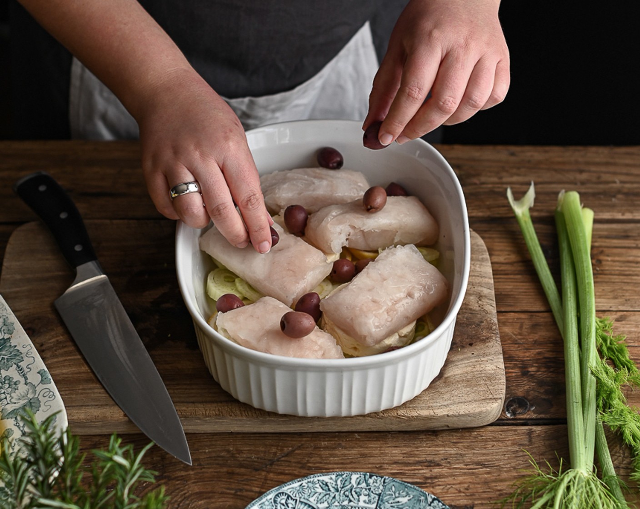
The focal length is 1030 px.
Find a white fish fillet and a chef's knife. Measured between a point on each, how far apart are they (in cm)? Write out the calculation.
White fish fillet: pixel (371, 225), depth ≈ 90.6 cm
Chef's knife: pixel (106, 322), depth ≈ 90.3 cm
Difference across the image ≈ 24.9 cm
Depth difference = 90.6 - 90.3 = 0.3 cm
Straight-line distance = √(difference across the image² + depth difference²) = √(24.9² + 0.3²) = 24.9 cm
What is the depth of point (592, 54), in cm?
127.2
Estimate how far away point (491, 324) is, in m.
0.924
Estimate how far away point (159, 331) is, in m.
0.920
